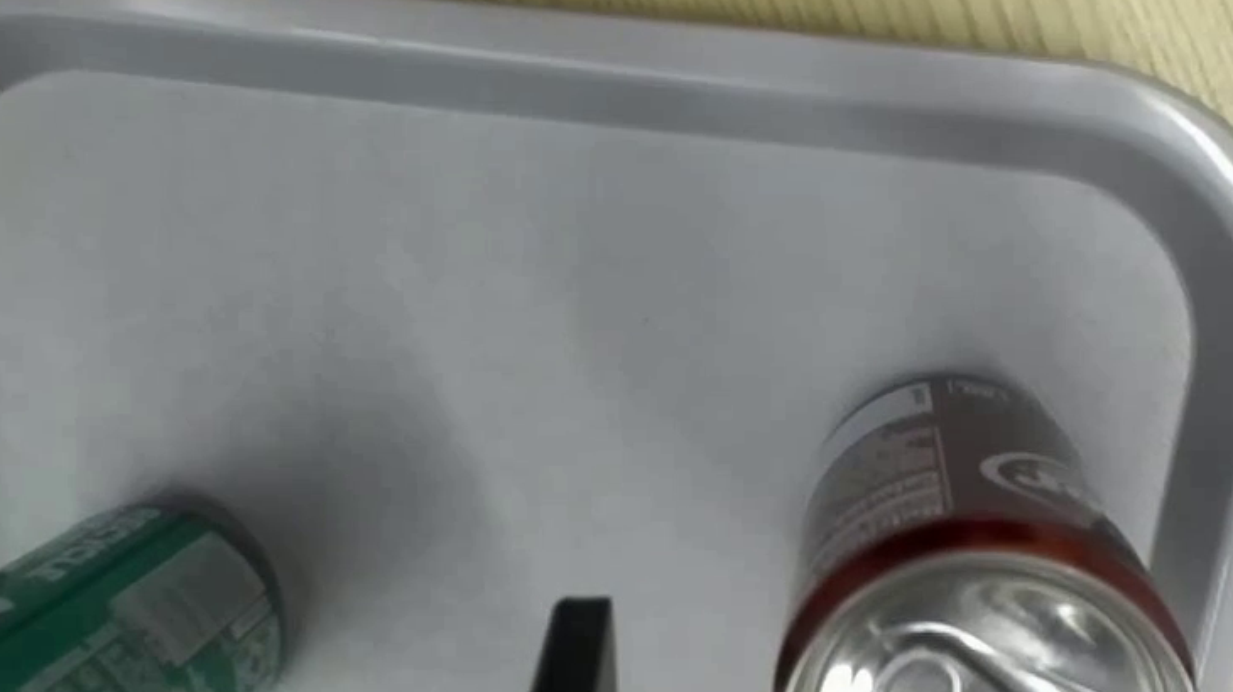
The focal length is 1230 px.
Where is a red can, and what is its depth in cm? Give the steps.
Pixel: (990, 635)
Opposite edges: (787, 637), (1182, 633)
Size in pixels = √((1182 − 787)² + (637 − 633)²) = 395 px
True size ≈ 5.0 cm
Distance = focal length × true size ÷ size in pixels = 1230 × 5.0 ÷ 395 = 15.6 cm
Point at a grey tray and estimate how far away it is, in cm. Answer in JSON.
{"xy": [551, 227], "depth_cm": 24.5}
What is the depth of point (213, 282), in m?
0.257
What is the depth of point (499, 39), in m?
0.224
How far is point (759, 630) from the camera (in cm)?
26.5
